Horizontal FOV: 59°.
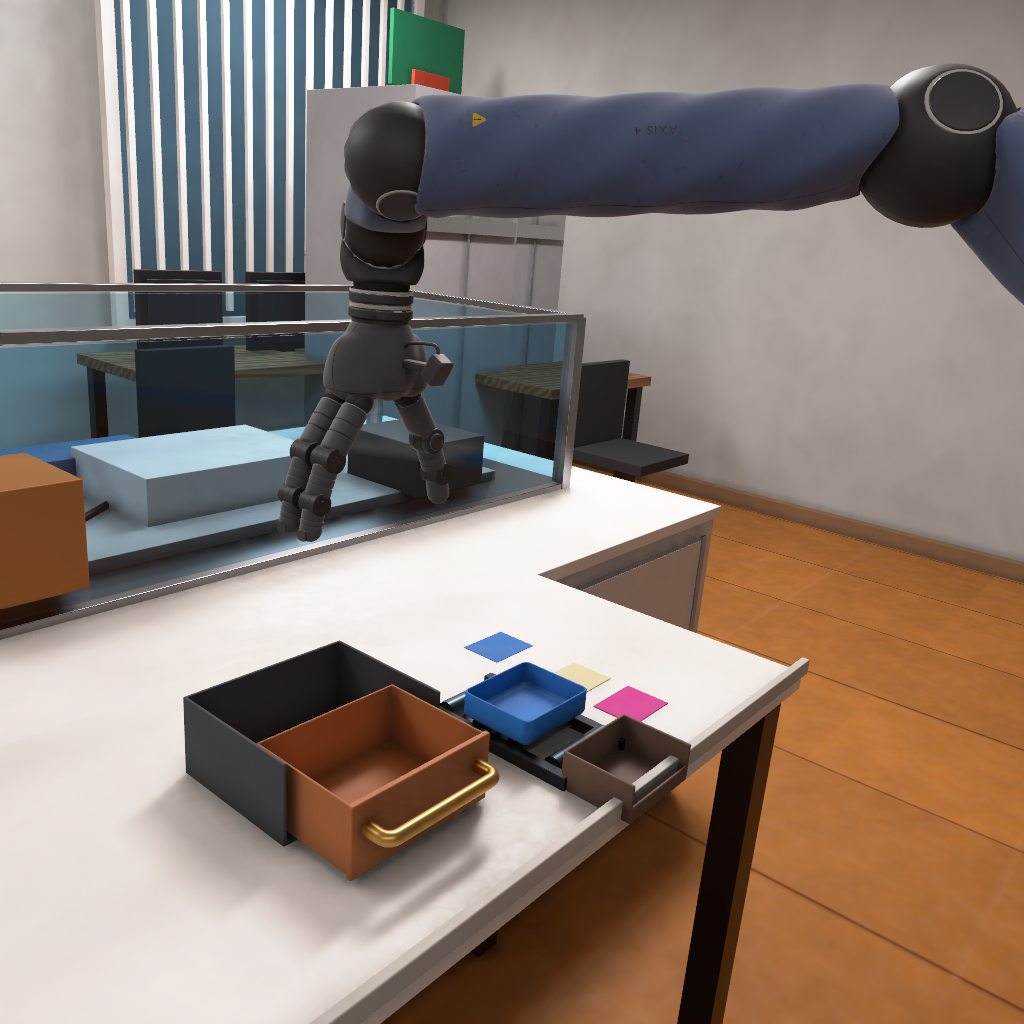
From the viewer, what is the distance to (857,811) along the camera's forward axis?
255.4 centimetres

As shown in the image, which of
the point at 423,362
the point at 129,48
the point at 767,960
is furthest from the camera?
the point at 129,48

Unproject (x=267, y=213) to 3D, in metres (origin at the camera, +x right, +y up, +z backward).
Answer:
(-1.462, 1.785, -5.433)

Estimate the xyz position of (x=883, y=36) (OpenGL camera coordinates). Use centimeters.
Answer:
(186.4, 238.6, -456.0)

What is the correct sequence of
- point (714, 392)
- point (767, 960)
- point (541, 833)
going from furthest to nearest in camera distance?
point (714, 392) > point (767, 960) > point (541, 833)

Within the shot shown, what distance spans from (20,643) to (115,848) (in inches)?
21.13

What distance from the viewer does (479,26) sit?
20.139 feet

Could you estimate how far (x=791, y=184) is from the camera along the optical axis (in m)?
0.697

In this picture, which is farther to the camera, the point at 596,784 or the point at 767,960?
the point at 767,960

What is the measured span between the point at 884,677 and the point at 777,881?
1.388m

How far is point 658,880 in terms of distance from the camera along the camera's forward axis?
2215mm

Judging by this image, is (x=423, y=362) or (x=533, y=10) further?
(x=533, y=10)

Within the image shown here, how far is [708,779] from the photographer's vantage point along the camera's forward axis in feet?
8.697

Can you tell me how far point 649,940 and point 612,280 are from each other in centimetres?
453.3

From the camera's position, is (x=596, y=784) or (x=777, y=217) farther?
(x=777, y=217)

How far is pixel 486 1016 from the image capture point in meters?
1.795

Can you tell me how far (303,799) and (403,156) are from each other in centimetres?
62.7

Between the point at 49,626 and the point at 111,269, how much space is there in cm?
401.7

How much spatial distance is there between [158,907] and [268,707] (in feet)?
1.001

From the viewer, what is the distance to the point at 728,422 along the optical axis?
5486mm

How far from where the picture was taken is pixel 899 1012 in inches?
74.11

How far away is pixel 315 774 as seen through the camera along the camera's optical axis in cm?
105.0

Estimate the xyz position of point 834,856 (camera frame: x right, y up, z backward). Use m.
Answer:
(0.836, -0.893, -2.355)
